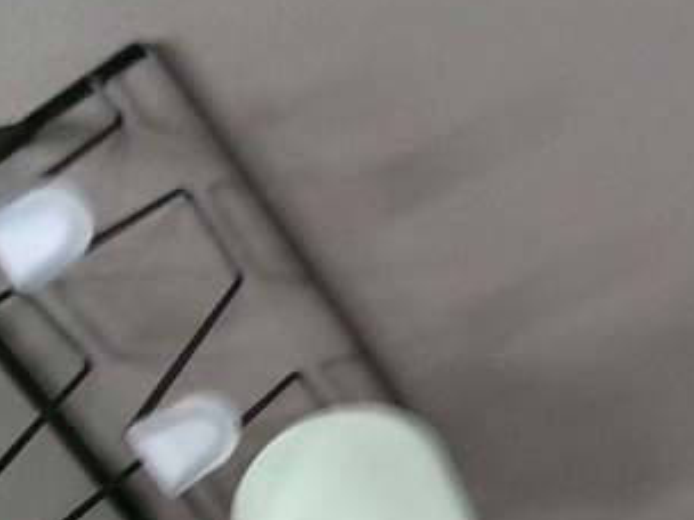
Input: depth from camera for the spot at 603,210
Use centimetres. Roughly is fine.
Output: Close to 36cm.
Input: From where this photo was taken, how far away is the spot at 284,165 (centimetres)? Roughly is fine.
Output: It's about 37cm away.
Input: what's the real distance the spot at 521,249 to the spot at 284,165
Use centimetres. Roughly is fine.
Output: Around 10cm, point to point.
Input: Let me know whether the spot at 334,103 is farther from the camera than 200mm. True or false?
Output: True.
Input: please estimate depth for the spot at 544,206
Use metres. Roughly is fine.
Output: It's roughly 0.36m from the lens.
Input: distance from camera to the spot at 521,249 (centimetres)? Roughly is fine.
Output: Roughly 36cm from the viewpoint.
